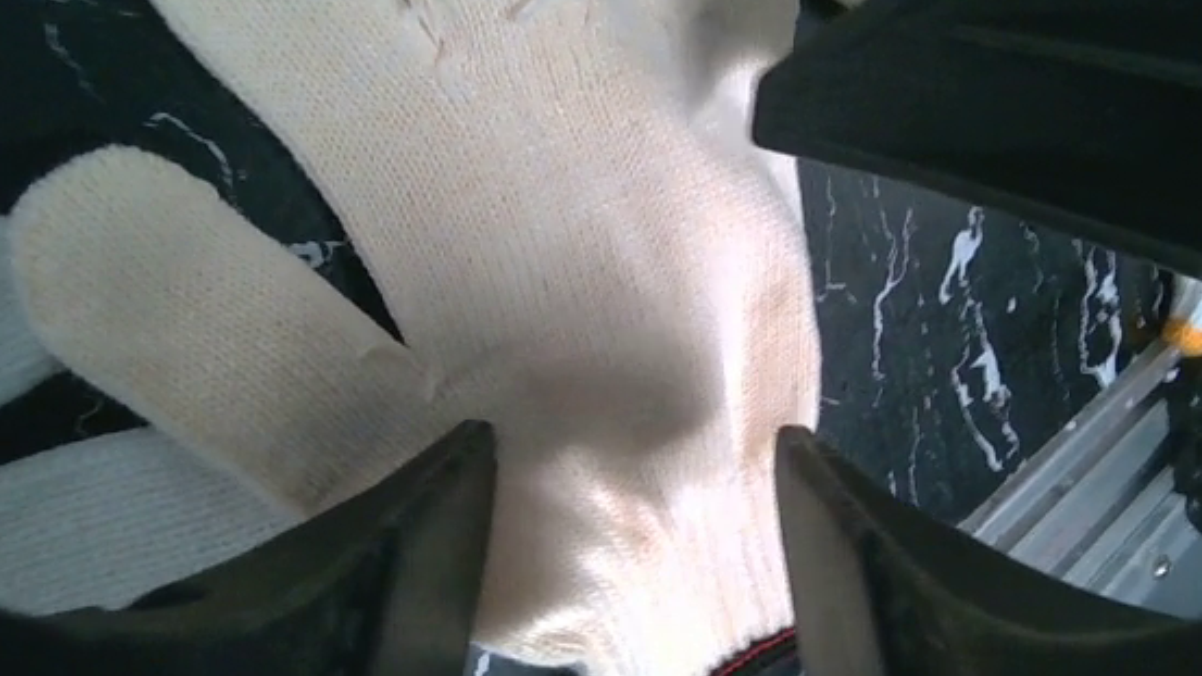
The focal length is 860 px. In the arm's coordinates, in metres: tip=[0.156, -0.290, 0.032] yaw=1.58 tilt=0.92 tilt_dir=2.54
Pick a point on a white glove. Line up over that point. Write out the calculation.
White glove: at (96, 522)
Going straight down, the gripper lands at: (611, 434)
Offset right in the picture ≈ -0.079 m
Offset up in the picture ≈ -0.002 m
Picture right, in the arm's axes = (cos(yaw), sin(yaw)) = (cos(1.58), sin(1.58)) = (-0.009, 1.000)
Picture up, in the arm's axes = (-sin(yaw), cos(yaw)) = (-1.000, -0.009)
Move = offset right × picture right + offset up × picture up = -0.079 × (-0.009, 1.000) + (-0.002) × (-1.000, -0.009) = (0.003, -0.079) m
Target = tip + move = (0.156, -0.290) + (0.003, -0.079) = (0.159, -0.369) m
Distance to move = √(0.003² + (-0.079)²) = 0.079 m
Lined up already (within 0.02 m)? 0.079 ≥ 0.02, so no
